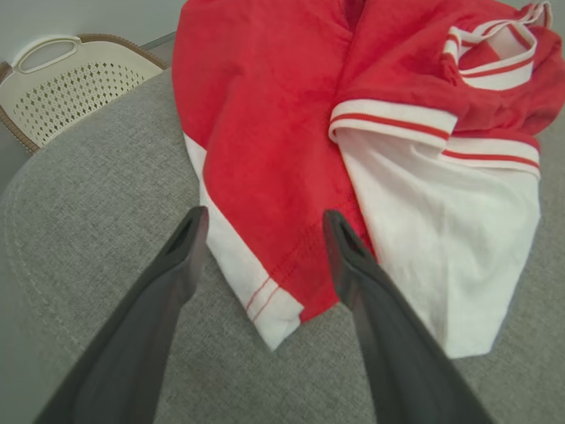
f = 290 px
[INFO] closer to camera (the cream perforated plastic basket at (74,88) vs the surface at (216,108)): surface at (216,108)
[INFO] depth to the surface at (481,113) (centimetres): 13.8
[INFO] closest between the surface at (309,290) and the surface at (346,150): surface at (309,290)
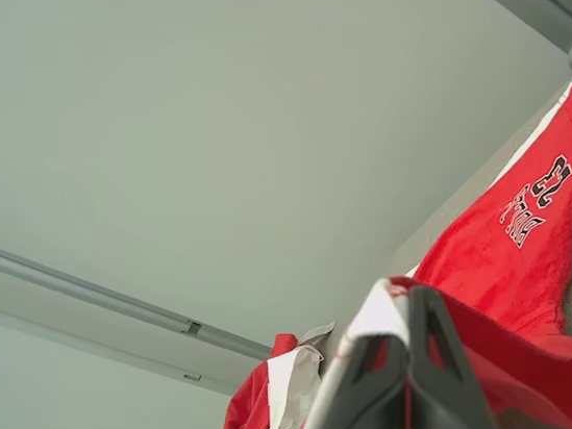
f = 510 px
[INFO] closer to camera (the shorts at (537,267) vs the surface at (273,242)): shorts at (537,267)
[INFO] depth to the surface at (79,110) (centimetres): 80.6
[INFO] closest between the surface at (102,223) and the surface at (71,317): surface at (102,223)
